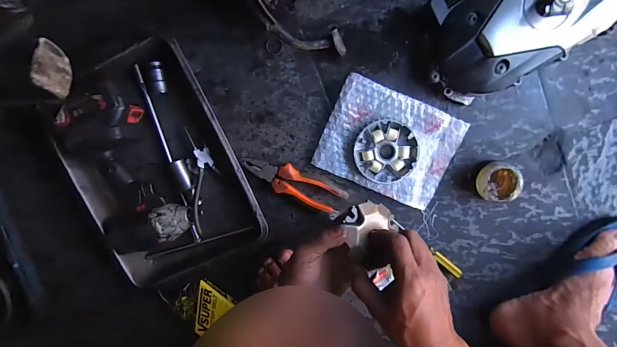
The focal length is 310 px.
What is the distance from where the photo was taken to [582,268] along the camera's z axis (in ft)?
1.499

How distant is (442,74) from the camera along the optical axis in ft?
1.419

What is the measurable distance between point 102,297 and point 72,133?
0.989 feet

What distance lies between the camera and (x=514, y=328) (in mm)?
450

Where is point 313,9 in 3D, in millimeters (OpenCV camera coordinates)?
(7, -244, 462)

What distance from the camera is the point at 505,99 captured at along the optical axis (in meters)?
0.465

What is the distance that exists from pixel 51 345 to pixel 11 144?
1.117 feet

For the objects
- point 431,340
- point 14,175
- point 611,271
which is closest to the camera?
point 431,340

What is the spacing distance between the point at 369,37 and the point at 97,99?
0.391 meters

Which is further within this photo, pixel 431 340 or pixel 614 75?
pixel 614 75

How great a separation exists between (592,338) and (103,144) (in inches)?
28.09

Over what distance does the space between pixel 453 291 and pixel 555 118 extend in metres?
0.310

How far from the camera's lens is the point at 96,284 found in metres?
0.545

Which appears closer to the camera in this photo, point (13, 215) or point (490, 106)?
point (490, 106)

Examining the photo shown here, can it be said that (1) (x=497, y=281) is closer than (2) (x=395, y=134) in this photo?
No

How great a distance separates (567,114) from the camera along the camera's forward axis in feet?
1.519

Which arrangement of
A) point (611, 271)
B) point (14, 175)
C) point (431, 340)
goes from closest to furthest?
point (431, 340), point (611, 271), point (14, 175)

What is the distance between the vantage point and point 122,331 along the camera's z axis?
1.894ft

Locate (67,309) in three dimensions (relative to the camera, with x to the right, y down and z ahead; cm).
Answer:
(-40.0, 22.7, 51.6)

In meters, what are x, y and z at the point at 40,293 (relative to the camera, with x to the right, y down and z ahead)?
(-0.462, 0.206, 0.535)

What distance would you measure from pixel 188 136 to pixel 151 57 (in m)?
0.127

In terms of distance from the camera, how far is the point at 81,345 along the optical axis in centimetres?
53.4

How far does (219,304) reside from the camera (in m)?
0.526
